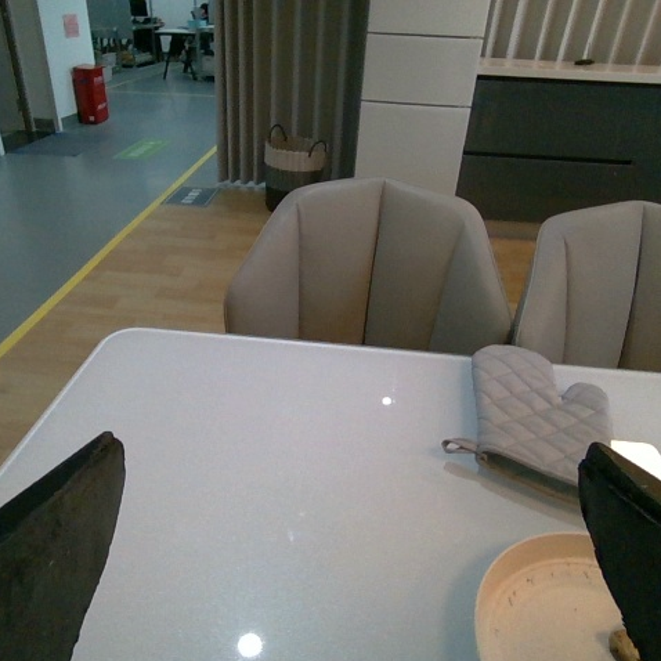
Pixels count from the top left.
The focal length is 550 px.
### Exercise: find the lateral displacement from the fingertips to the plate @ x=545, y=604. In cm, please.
Right 19.2 centimetres.

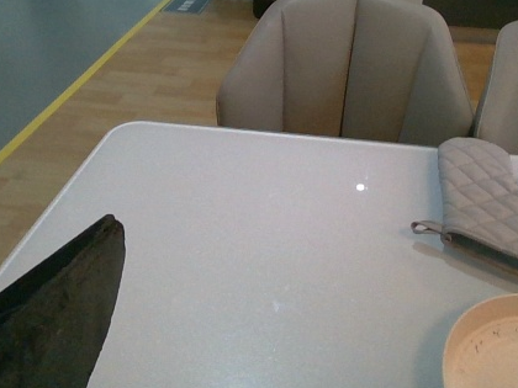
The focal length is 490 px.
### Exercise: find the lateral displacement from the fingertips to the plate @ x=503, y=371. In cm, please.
Right 19.5 centimetres.

